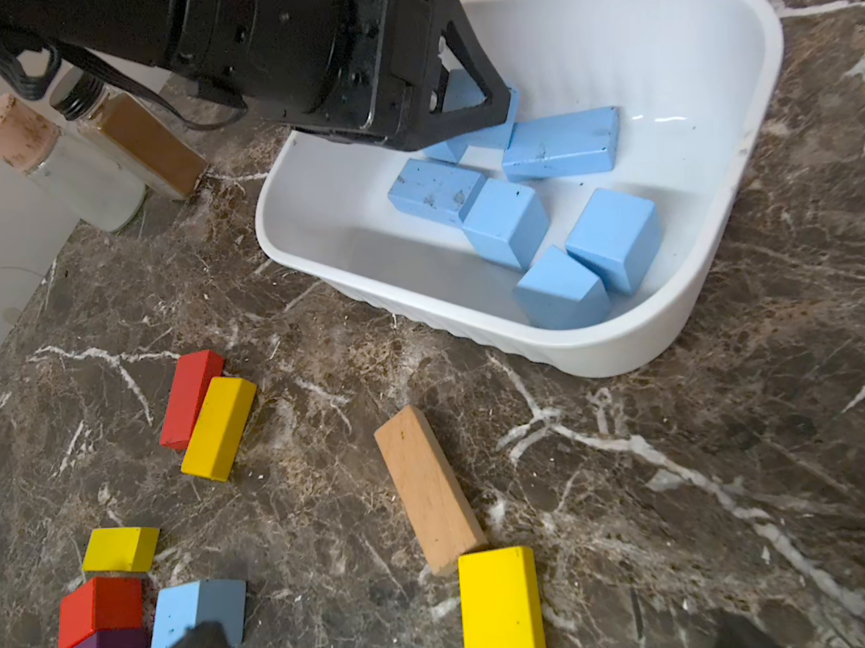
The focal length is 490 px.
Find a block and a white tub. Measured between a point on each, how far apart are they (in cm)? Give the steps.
Block: pixel (435, 503), depth ≈ 22.6 cm
White tub: pixel (665, 48), depth ≈ 23.0 cm
Offset across the image ≈ 22.5 cm
Depth offset = 23.0 - 22.6 = 0.4 cm
Straight-line distance = sqrt(offset across the image^2 + depth offset^2) = sqrt(22.5^2 + 0.4^2) = 22.5 cm
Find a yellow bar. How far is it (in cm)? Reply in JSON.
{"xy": [230, 396], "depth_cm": 31.2}
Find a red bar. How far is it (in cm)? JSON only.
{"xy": [200, 365], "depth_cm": 33.5}
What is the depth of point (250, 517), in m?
0.29
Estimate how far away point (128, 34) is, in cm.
15.0
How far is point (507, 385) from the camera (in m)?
0.25
